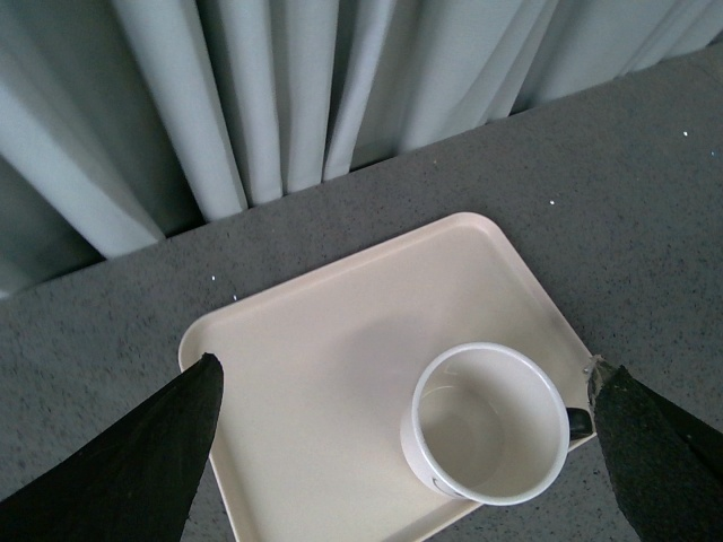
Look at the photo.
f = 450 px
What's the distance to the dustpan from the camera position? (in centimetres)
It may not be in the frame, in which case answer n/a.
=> n/a
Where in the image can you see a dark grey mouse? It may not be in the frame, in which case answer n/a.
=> n/a
Determine whether the surface at [589, 95] is positioned at a distance of less than 20cm from the camera. Return a boolean.
=> false
the depth at the plate at [340, 340]? (in centimetres)
It may not be in the frame, in which case answer n/a.
=> 37.6
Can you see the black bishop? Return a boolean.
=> false
